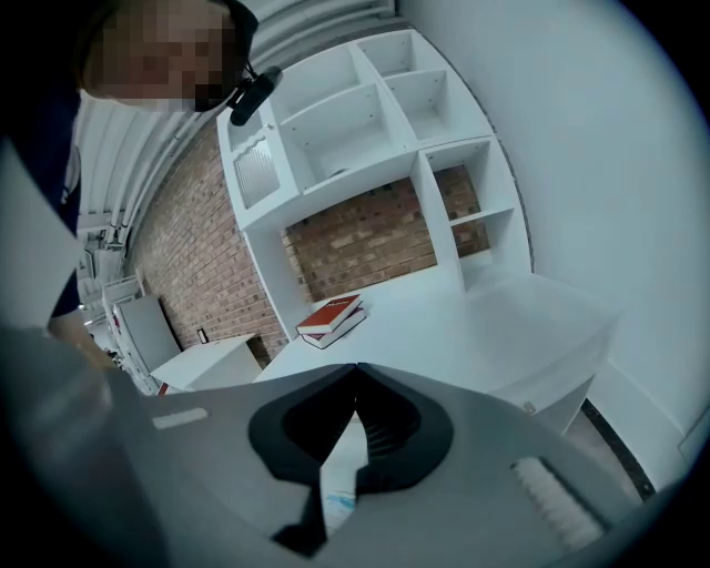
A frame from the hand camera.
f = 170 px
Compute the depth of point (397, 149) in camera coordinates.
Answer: 56.5 cm.
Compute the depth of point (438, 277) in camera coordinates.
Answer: 71.6 cm.
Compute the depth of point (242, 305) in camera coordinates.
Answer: 108.2 cm.
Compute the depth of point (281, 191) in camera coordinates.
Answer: 51.5 cm.
